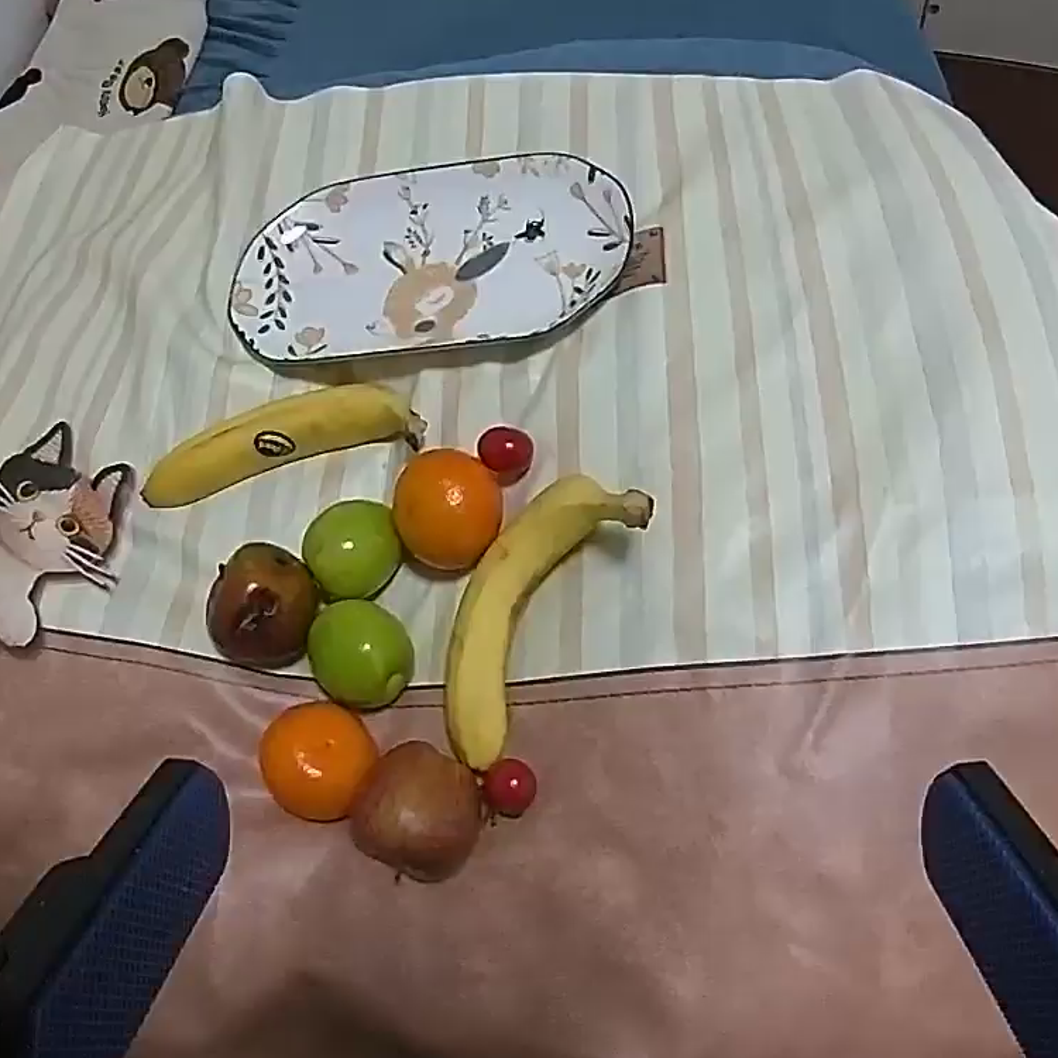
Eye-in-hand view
The distance between the lens and the red apple is 0.404 metres.
The distance between the lens and the bed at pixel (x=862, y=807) is 0.386 metres.
The distance between the lens and the plate is 0.589 metres.
The distance between the lens and the cherry is 0.421 metres.
For the red apple, the width is 0.063 metres.
